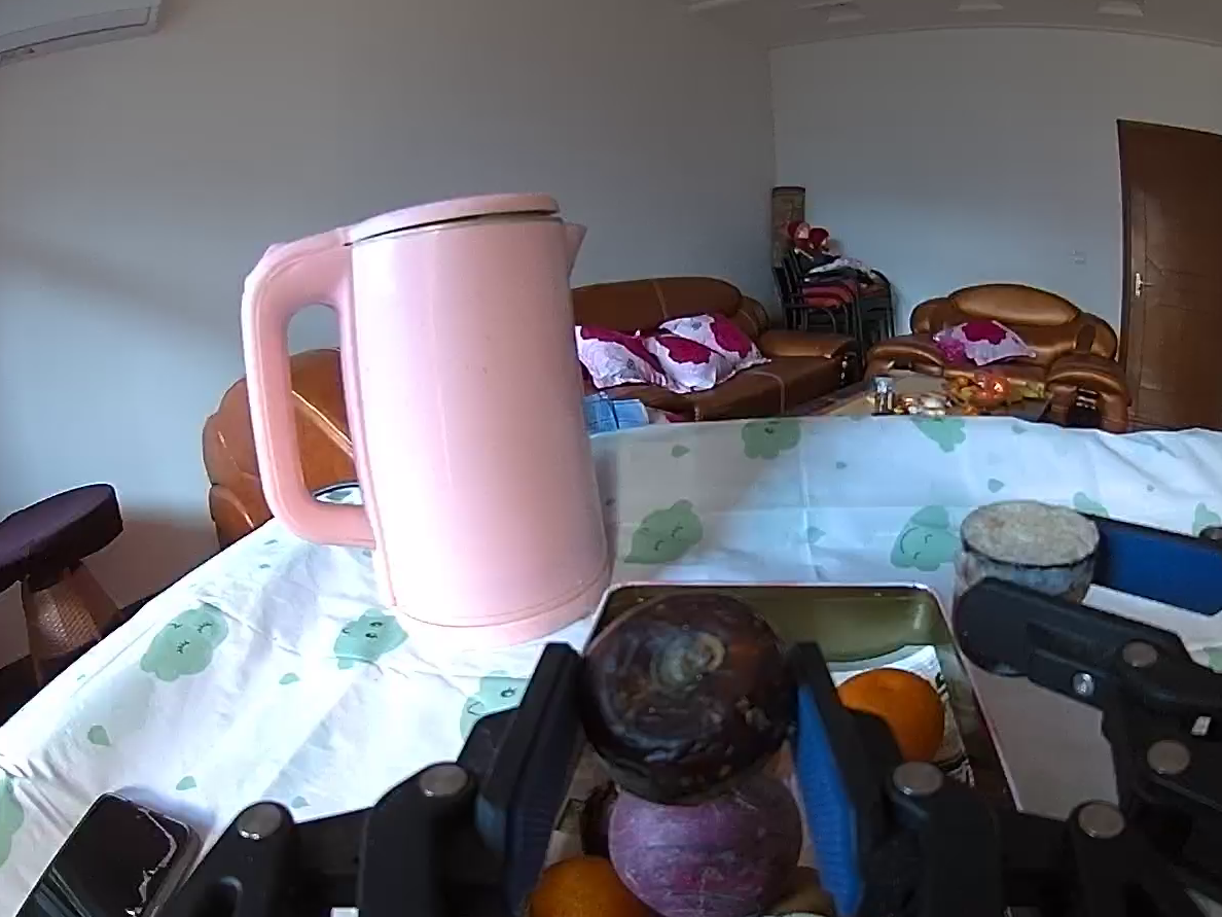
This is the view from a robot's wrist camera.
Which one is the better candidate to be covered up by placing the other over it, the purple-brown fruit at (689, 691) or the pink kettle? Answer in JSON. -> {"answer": "the purple-brown fruit"}
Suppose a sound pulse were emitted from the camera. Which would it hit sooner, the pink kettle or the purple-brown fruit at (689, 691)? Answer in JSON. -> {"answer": "the purple-brown fruit"}
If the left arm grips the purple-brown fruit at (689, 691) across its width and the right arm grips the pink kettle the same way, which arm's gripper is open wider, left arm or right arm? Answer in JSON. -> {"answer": "right arm"}
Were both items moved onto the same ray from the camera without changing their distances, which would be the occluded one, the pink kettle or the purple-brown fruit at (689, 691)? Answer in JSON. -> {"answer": "the pink kettle"}
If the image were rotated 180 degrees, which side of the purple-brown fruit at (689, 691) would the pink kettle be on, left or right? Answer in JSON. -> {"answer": "right"}
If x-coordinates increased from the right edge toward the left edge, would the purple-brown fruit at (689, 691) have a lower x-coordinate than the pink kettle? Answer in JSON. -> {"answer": "yes"}
